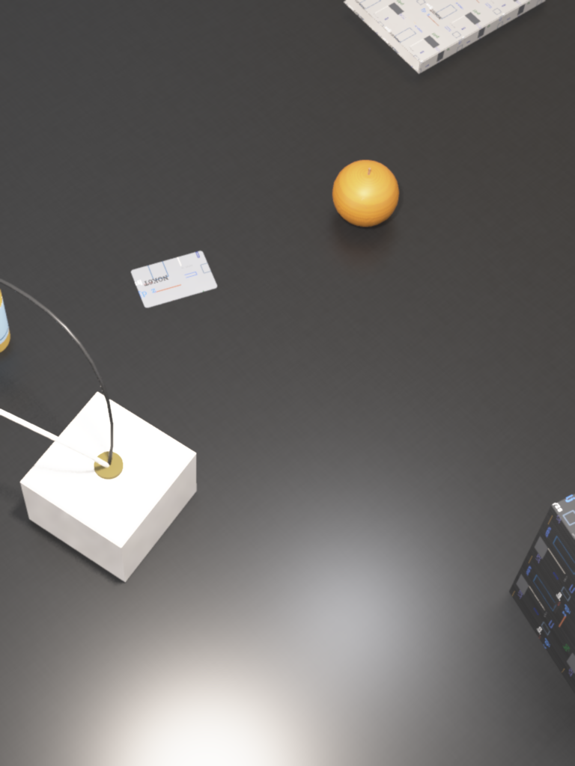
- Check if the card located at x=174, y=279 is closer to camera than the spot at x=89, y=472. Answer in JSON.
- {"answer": false}
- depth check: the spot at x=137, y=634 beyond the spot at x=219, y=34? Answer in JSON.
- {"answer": false}
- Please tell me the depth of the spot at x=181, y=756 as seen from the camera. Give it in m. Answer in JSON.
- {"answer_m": 1.36}
